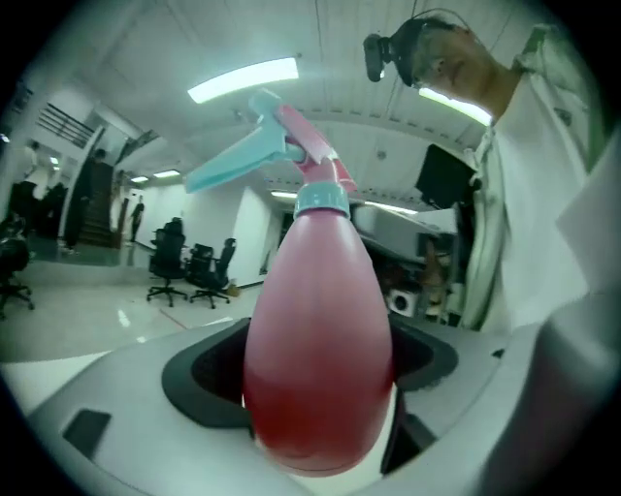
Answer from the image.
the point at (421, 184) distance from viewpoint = 108 cm
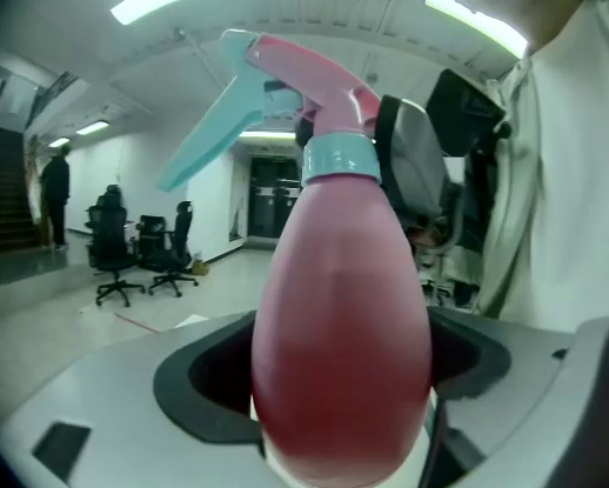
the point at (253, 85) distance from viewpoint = 9 cm
